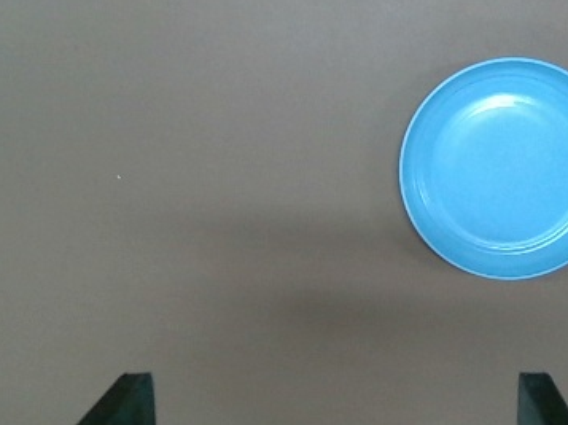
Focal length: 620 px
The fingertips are 0.407 metres off the table.
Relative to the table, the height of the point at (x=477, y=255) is 0.016 metres.
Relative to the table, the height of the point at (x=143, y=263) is 0.000 metres.
